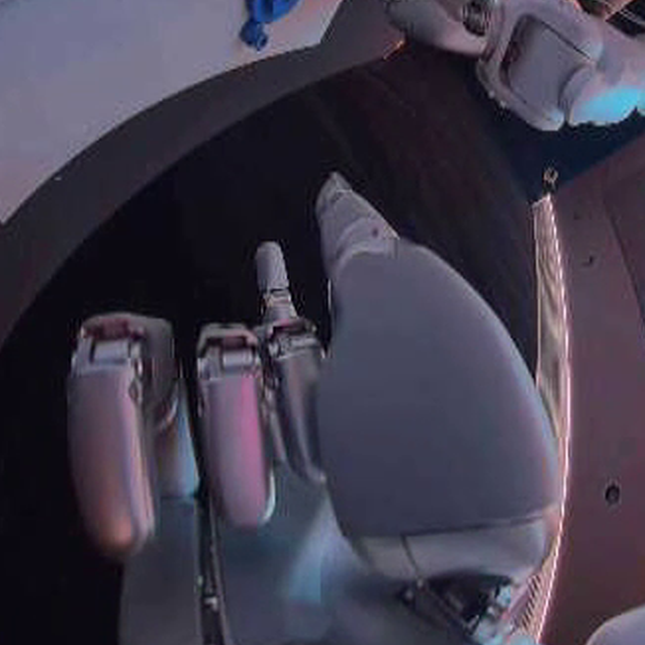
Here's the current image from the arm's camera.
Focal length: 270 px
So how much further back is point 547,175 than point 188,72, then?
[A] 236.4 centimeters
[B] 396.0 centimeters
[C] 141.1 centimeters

[C]

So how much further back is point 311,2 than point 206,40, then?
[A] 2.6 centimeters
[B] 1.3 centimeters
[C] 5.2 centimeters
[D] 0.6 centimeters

[C]

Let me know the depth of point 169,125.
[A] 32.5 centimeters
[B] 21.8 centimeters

[B]

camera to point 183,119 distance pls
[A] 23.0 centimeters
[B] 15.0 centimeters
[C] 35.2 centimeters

[A]

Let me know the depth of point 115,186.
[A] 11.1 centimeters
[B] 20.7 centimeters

[B]

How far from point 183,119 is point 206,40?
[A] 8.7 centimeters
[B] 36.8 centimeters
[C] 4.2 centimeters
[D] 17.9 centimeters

[A]

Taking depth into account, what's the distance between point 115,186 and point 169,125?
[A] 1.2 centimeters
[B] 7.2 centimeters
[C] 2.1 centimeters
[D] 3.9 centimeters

[B]

